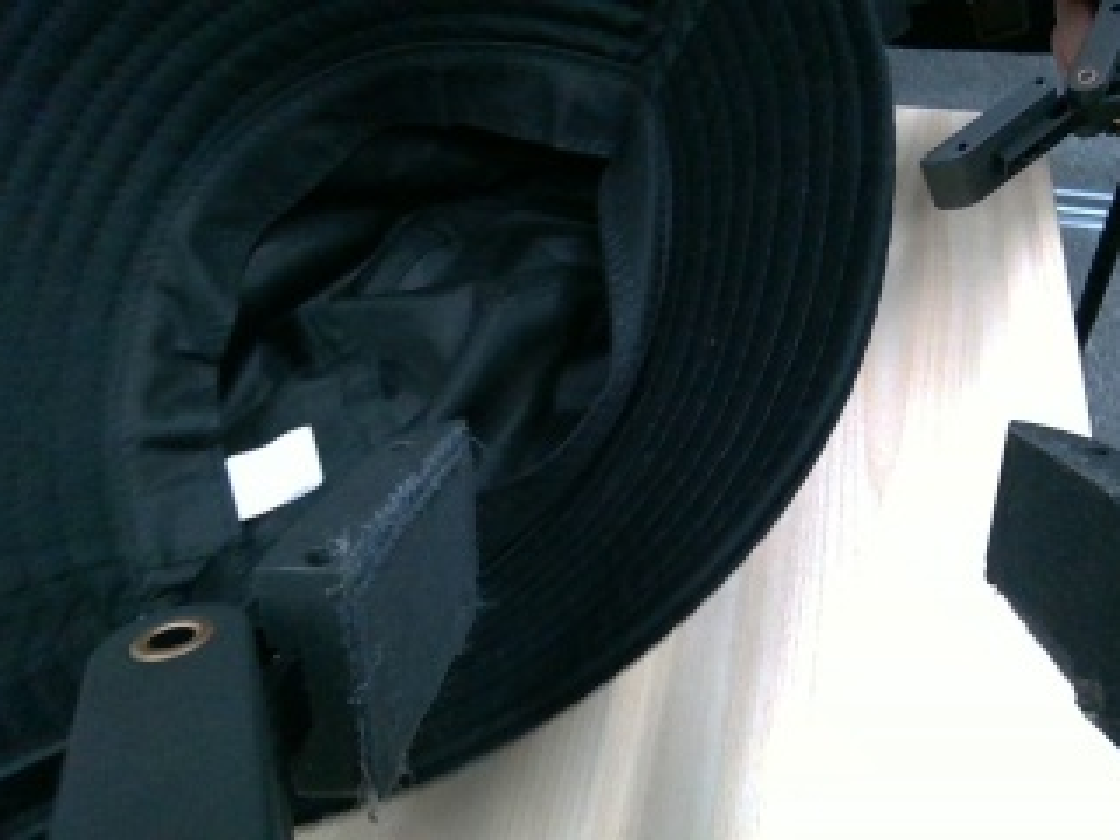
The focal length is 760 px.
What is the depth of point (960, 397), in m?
0.258
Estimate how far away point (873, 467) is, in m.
0.244
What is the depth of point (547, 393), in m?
0.252
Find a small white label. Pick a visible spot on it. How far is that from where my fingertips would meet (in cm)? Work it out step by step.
Where the fingertips would meet: at (733, 470), depth ~ 11.4 cm
Small white label: at (274, 474), depth ~ 24.5 cm
Ahead = object depth - fingertip depth = 24.5 - 11.4 = 13.1 cm
Right of the fingertips ~ -13.7 cm
Down from the fingertips ~ 1.0 cm
Distance = sqrt(ahead**2 + right**2 + down**2) = sqrt(13.1**2 + (-13.7)**2 + 1.0**2) = 19.0 cm
